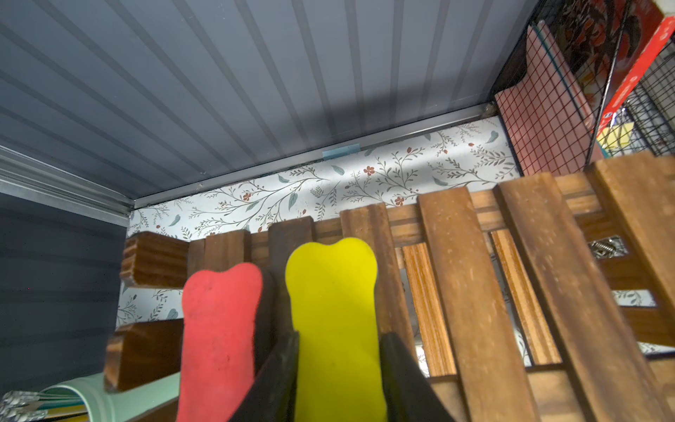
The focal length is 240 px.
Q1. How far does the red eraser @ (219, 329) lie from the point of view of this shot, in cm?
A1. 9.8

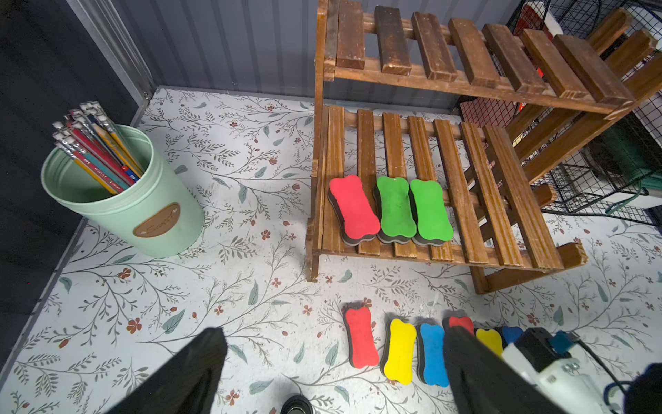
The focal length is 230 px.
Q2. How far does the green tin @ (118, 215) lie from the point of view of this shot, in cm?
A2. 25.6

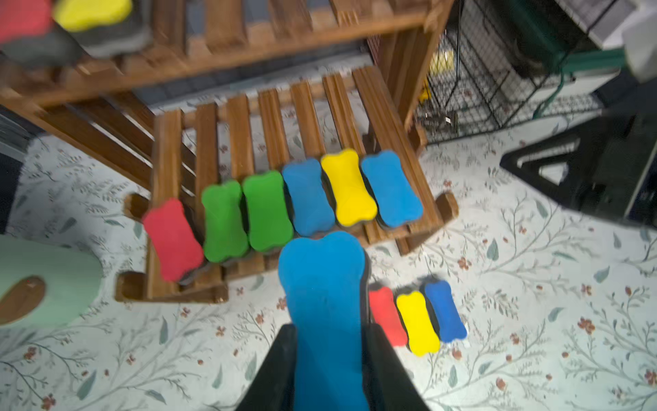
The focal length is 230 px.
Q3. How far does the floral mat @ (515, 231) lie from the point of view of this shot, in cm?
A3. 35.8

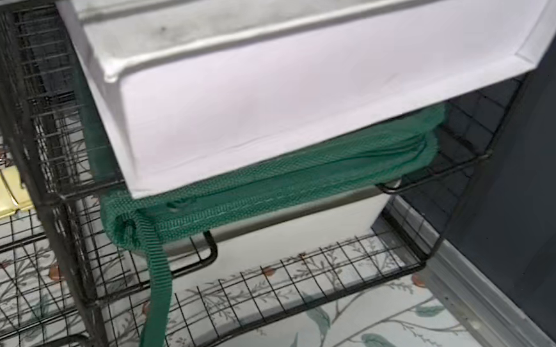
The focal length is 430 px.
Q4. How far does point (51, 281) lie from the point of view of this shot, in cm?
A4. 27.2

